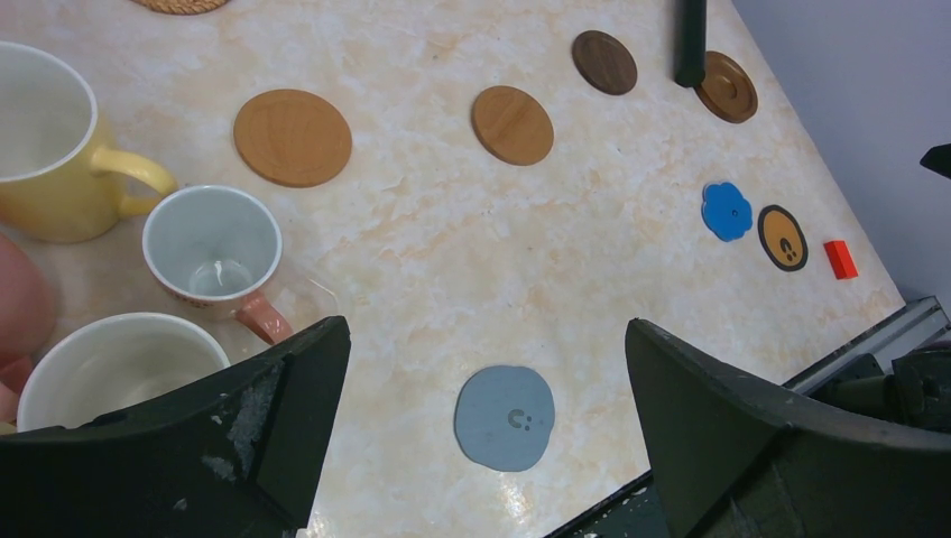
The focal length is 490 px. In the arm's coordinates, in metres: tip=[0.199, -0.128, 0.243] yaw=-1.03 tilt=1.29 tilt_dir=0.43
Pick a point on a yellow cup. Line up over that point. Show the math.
Yellow cup: at (64, 198)
Where the gripper would land: (364, 411)
Error right in the image: about -0.180 m
Error up in the image: about 0.092 m
Image right, in the arm's axes = (cos(yaw), sin(yaw)) = (cos(-1.03), sin(-1.03)) = (0.515, -0.857)
Image up, in the arm's axes = (-sin(yaw), cos(yaw)) = (0.857, 0.515)
Move = error right * image right + error up * image up = -0.180 * (0.515, -0.857) + 0.092 * (0.857, 0.515) = (-0.014, 0.202) m
Target = tip + move = (0.199, -0.128) + (-0.014, 0.202) = (0.185, 0.074) m
Length of the move = sqrt((-0.014)^2 + 0.202^2) = 0.202 m
Lined up before the move (within 0.02 m)? 0.202 >= 0.02, so no
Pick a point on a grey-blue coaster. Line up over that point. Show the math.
Grey-blue coaster: at (506, 402)
Where the gripper would land: (364, 411)
Error right in the image: about 0.112 m
Error up in the image: about 0.012 m
Image right, in the arm's axes = (cos(yaw), sin(yaw)) = (cos(-1.03), sin(-1.03)) = (0.515, -0.857)
Image up, in the arm's axes = (-sin(yaw), cos(yaw)) = (0.857, 0.515)
Move = error right * image right + error up * image up = 0.112 * (0.515, -0.857) + 0.012 * (0.857, 0.515) = (0.068, -0.090) m
Target = tip + move = (0.199, -0.128) + (0.068, -0.090) = (0.267, -0.218) m
Length of the move = sqrt(0.068^2 + (-0.090)^2) = 0.113 m
Lined up before the move (within 0.02 m)? 0.113 >= 0.02, so no
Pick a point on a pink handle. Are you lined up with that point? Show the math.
Pink handle: at (259, 316)
Where the gripper would land: (364, 411)
Error right in the image: about -0.075 m
Error up in the image: about 0.042 m
Image right, in the arm's axes = (cos(yaw), sin(yaw)) = (cos(-1.03), sin(-1.03)) = (0.515, -0.857)
Image up, in the arm's axes = (-sin(yaw), cos(yaw)) = (0.857, 0.515)
Move = error right * image right + error up * image up = -0.075 * (0.515, -0.857) + 0.042 * (0.857, 0.515) = (-0.003, 0.086) m
Target = tip + move = (0.199, -0.128) + (-0.003, 0.086) = (0.196, -0.042) m
Length of the move = sqrt((-0.003)^2 + 0.086^2) = 0.086 m
Lined up (within 0.02 m)? 0.086 >= 0.02, so no
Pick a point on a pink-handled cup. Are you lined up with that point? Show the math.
Pink-handled cup: at (212, 246)
Where the gripper would land: (364, 411)
Error right in the image: about -0.116 m
Error up in the image: about 0.099 m
Image right, in the arm's axes = (cos(yaw), sin(yaw)) = (cos(-1.03), sin(-1.03)) = (0.515, -0.857)
Image up, in the arm's axes = (-sin(yaw), cos(yaw)) = (0.857, 0.515)
Move = error right * image right + error up * image up = -0.116 * (0.515, -0.857) + 0.099 * (0.857, 0.515) = (0.025, 0.150) m
Target = tip + move = (0.199, -0.128) + (0.025, 0.150) = (0.224, 0.022) m
Length of the move = sqrt(0.025^2 + 0.150^2) = 0.152 m
Lined up (within 0.02 m)? 0.152 >= 0.02, so no
